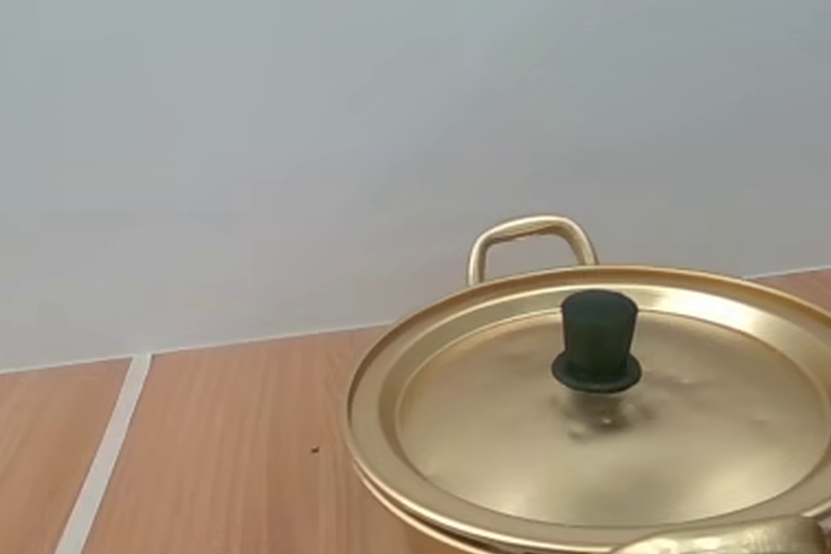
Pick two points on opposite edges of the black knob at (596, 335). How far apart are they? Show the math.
True size ≈ 3.1 cm
Endpoints: (596, 291), (596, 392)
Apparent size = 392 − 291 = 101 px
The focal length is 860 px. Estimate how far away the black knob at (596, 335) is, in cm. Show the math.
Distance = focal length × true size ÷ apparent size = 860 × 3.1 ÷ 101 = 26.4 cm
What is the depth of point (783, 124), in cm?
43.3
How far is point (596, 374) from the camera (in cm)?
26.7
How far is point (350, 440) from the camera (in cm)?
27.0
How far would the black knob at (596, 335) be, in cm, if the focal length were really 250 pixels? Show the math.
Distance = focal length × true size ÷ apparent size = 250 × 3.1 ÷ 101 = 7.7 cm
